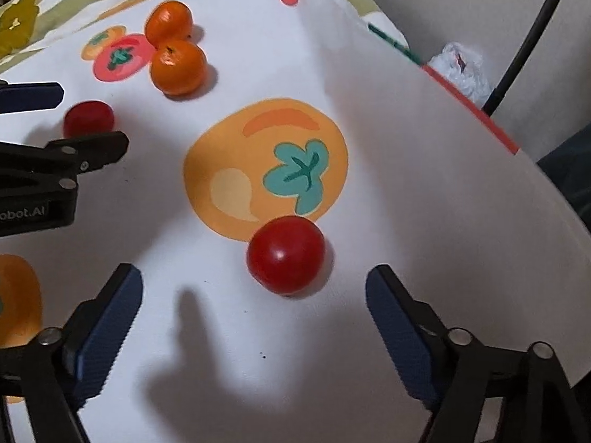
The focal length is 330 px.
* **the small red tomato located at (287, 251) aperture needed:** 0.030 m.
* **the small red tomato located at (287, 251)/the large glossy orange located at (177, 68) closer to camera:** The small red tomato.
